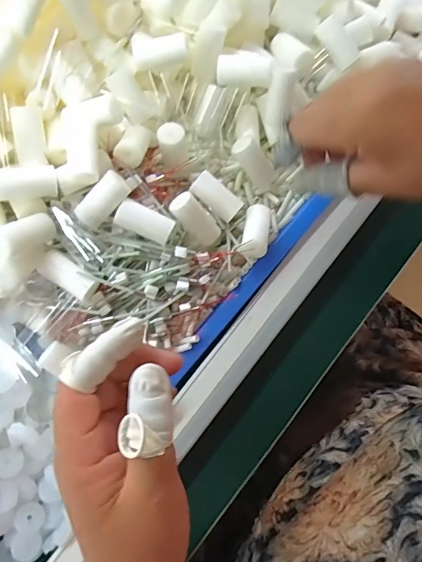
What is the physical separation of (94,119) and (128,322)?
15.1 cm

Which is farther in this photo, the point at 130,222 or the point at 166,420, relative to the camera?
the point at 130,222

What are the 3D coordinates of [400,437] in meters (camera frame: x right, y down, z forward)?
(0.121, 0.100, 0.272)

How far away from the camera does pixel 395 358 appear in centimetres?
45.4

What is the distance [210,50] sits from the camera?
1.073ft

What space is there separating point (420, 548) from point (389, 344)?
0.260m

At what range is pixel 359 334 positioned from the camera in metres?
0.459

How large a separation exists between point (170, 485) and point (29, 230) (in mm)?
180

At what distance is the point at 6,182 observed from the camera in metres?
0.280

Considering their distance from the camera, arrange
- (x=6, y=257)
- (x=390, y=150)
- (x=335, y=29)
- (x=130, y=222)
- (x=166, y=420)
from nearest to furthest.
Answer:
(x=166, y=420) → (x=390, y=150) → (x=6, y=257) → (x=130, y=222) → (x=335, y=29)

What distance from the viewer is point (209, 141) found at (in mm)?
359

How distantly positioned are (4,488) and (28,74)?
294 millimetres

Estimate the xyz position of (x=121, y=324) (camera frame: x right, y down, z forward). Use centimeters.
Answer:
(-4.8, 2.3, 22.7)

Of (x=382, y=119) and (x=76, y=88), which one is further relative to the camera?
(x=76, y=88)

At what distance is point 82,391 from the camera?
214mm

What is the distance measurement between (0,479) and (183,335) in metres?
0.166

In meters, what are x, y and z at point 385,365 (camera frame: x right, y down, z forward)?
(0.185, 0.090, 0.453)

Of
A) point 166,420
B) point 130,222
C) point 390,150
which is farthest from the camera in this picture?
point 130,222

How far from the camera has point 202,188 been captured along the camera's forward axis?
32.6 cm

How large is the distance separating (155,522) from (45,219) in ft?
0.666

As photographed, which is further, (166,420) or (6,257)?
(6,257)

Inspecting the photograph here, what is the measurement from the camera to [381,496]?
0.250 metres

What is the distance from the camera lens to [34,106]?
29.5 cm
